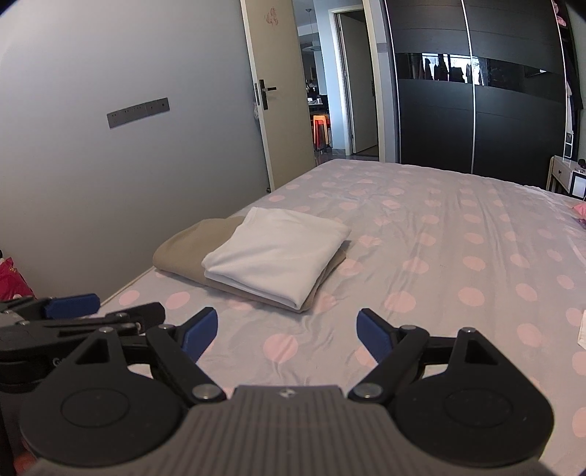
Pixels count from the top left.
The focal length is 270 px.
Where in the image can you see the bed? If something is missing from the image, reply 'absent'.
(457, 227)
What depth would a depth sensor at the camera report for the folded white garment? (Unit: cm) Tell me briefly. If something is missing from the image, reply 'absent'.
Roughly 64.6 cm from the viewpoint.
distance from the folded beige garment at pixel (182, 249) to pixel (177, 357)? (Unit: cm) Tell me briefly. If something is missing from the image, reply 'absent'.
74.0 cm
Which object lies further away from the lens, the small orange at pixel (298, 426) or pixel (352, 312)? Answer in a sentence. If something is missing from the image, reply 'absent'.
absent
